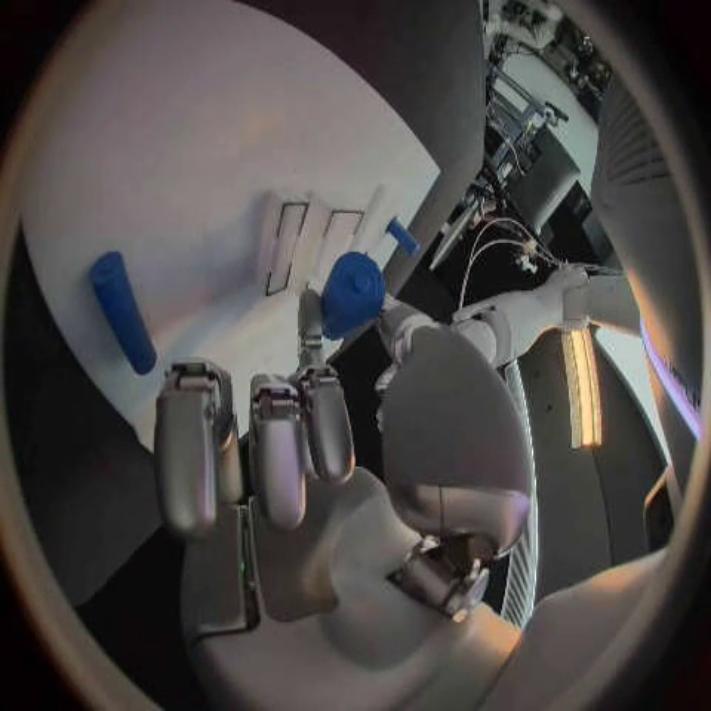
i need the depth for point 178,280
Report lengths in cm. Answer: 7.2
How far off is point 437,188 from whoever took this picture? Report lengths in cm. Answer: 28.1
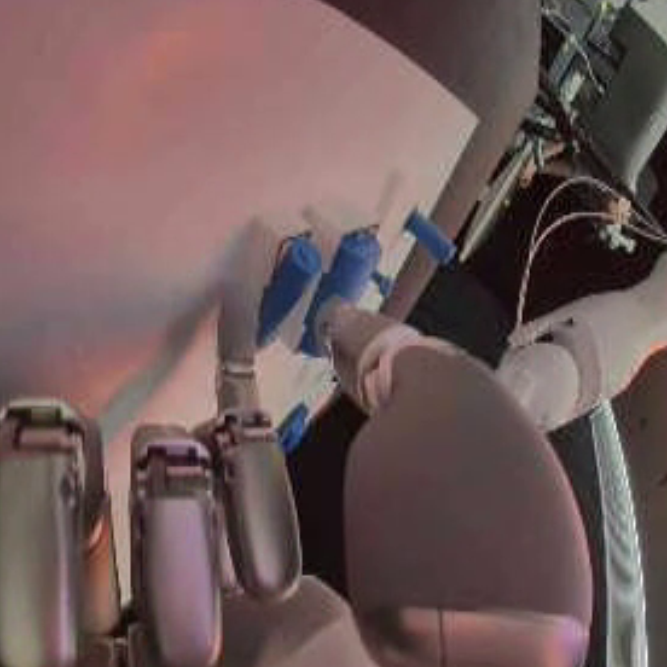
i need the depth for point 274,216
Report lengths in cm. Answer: 12.4
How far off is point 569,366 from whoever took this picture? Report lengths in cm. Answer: 33.0
